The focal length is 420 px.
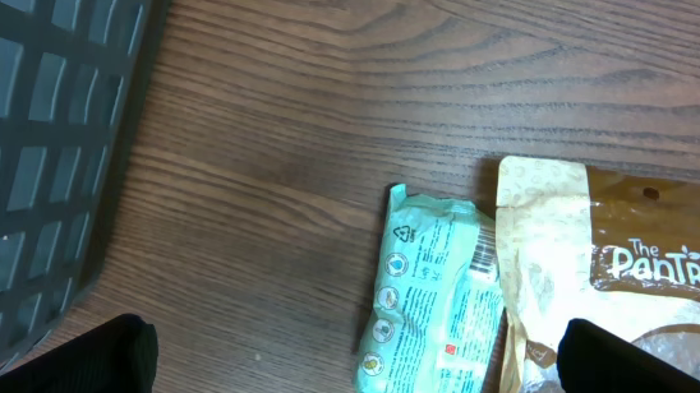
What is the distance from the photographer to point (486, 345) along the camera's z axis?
228 mm

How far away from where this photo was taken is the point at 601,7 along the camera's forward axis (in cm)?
23.0

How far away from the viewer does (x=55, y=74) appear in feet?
0.516

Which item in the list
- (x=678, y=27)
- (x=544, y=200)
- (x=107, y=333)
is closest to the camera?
(x=107, y=333)

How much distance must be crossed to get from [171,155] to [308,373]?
0.161m

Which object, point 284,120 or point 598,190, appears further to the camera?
point 284,120

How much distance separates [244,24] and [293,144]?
0.077 metres

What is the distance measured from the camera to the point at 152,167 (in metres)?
0.257

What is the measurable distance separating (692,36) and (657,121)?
5.0 centimetres

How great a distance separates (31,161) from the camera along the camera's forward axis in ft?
0.526

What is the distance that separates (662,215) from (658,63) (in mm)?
93

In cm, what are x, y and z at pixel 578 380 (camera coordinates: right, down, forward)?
(4.8, 3.9, 8.7)

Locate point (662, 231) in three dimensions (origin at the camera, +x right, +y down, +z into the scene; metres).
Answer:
(0.148, 0.017, 0.194)

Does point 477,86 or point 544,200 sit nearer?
point 544,200

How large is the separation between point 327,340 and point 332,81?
0.521 ft

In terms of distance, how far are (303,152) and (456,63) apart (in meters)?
0.104

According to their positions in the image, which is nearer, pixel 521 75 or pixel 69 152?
pixel 69 152

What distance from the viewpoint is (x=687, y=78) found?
0.230m

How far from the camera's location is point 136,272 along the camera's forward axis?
265 mm

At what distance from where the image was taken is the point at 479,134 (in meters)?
0.242

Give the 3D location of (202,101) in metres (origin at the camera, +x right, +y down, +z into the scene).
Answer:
(-0.090, -0.058, 0.251)

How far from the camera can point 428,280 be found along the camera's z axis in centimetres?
22.7

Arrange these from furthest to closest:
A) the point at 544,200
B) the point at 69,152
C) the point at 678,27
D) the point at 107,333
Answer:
1. the point at 678,27
2. the point at 544,200
3. the point at 69,152
4. the point at 107,333
